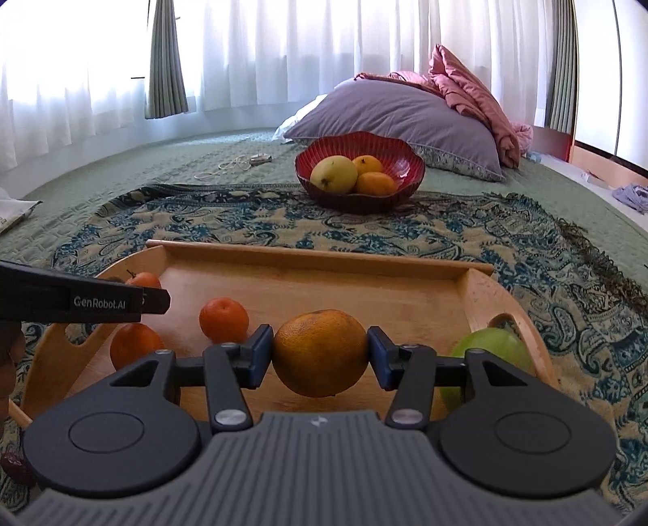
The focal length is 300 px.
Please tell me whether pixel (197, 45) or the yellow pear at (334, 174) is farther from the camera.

pixel (197, 45)

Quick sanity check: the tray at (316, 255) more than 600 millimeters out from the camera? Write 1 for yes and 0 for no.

0

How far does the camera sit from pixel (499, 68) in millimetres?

1127

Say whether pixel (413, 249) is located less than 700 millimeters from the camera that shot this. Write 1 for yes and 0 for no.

1

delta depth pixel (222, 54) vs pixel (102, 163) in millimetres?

303

